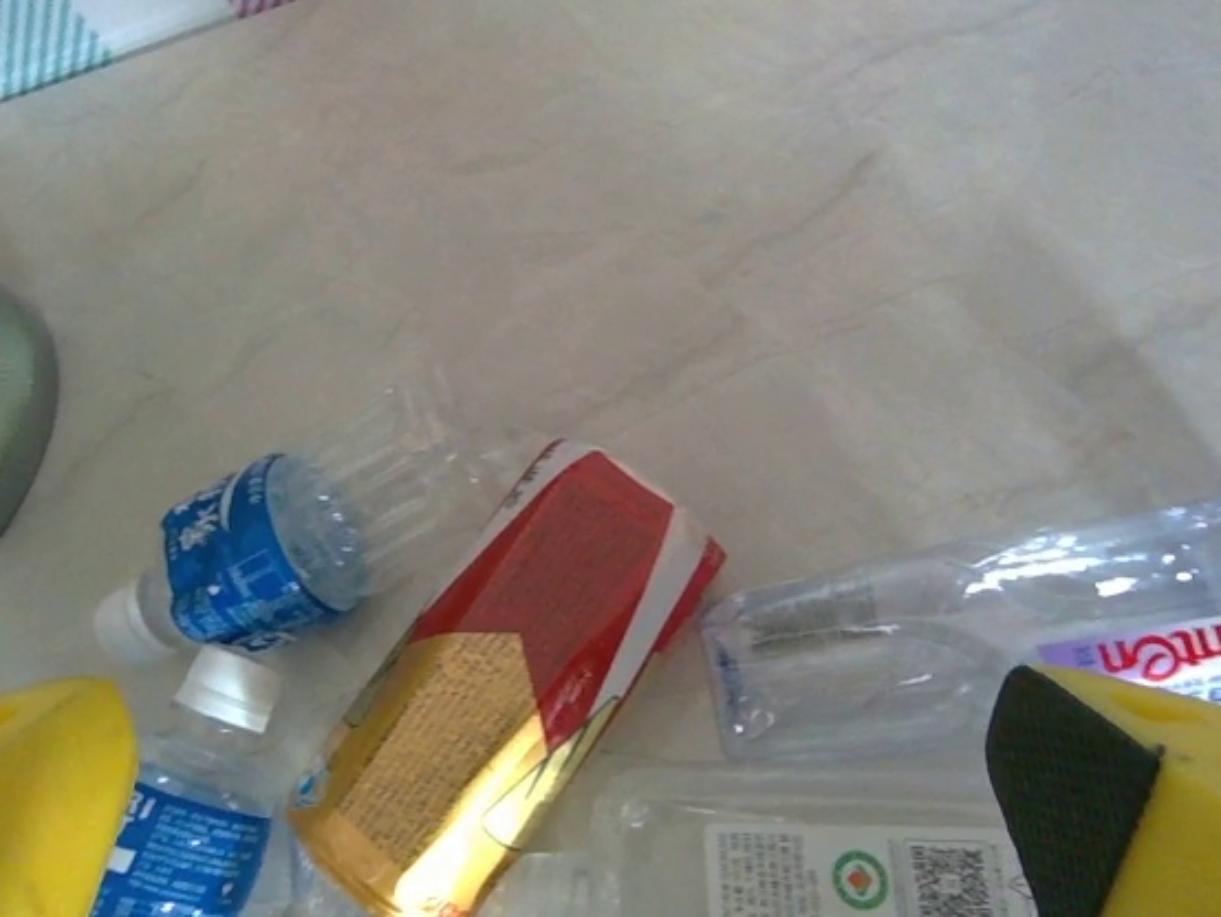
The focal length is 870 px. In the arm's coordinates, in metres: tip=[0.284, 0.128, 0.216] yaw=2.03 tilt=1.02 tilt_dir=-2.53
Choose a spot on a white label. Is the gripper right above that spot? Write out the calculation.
White label: at (765, 867)
Going straight down, the gripper lands at: (708, 825)
Gap right in the image ≈ 0.013 m
Gap up in the image ≈ -0.009 m
Image right, in the arm's axes = (cos(yaw), sin(yaw)) = (cos(2.03), sin(2.03)) = (-0.443, 0.896)
Image up, in the arm's axes = (-sin(yaw), cos(yaw)) = (-0.896, -0.443)
Move = gap right * image right + gap up * image up = 0.013 * (-0.443, 0.896) + (-0.009) * (-0.896, -0.443) = (0.002, 0.016) m
Goal = tip + move = (0.284, 0.128) + (0.002, 0.016) = (0.286, 0.144) m
Length of the move = sqrt(0.002^2 + 0.016^2) = 0.016 m
Lined up (within 0.02 m)? 0.016 < 0.02, so yes
